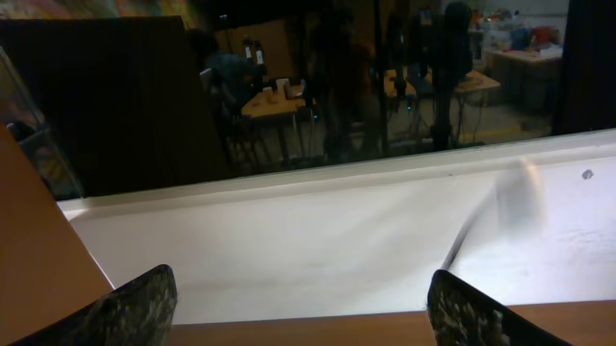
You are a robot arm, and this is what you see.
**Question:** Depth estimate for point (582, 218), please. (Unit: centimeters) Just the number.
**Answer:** 60.8

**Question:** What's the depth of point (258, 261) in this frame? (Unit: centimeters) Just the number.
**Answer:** 71.8

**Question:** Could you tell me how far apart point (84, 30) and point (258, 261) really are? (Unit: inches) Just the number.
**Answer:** 31.4

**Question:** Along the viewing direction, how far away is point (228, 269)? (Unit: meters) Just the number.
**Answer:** 0.735

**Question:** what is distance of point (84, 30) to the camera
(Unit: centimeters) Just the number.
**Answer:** 85.6

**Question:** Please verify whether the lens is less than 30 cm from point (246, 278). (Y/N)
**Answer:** N

